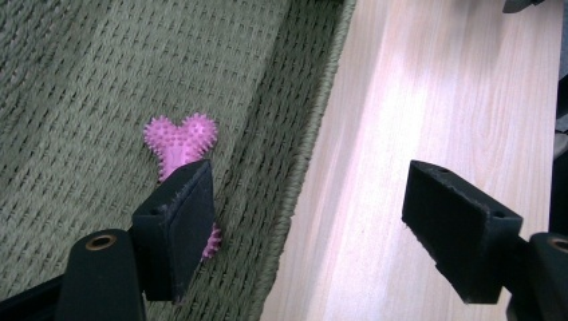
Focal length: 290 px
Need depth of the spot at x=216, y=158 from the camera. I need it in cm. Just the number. 25.9
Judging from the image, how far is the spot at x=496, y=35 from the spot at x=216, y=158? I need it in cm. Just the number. 32.2
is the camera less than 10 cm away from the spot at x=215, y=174 nope
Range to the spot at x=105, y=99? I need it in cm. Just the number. 26.4
